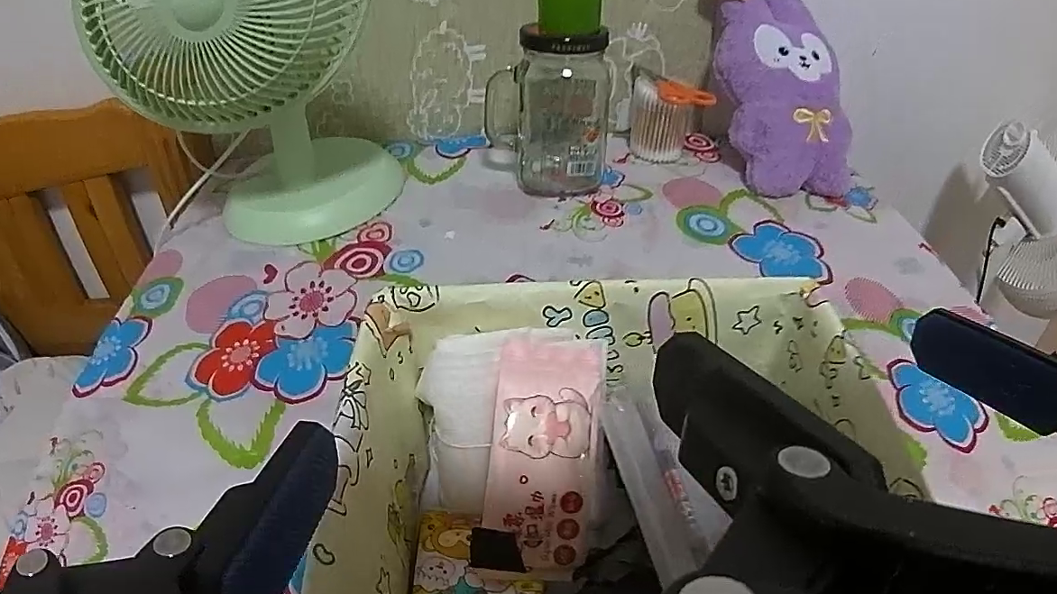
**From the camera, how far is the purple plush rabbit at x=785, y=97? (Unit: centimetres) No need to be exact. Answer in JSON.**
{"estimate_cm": 46}

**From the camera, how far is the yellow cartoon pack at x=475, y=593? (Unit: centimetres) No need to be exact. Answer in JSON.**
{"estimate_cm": 18}

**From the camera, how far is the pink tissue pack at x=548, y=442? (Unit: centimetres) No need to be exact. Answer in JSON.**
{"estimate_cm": 20}

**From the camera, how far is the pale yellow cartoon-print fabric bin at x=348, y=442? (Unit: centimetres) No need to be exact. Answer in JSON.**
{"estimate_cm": 17}

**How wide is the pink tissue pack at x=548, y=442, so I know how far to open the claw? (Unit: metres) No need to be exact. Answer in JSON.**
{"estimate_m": 0.04}

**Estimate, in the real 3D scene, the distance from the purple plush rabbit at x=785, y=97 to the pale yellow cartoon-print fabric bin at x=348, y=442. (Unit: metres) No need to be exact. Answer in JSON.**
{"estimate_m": 0.47}

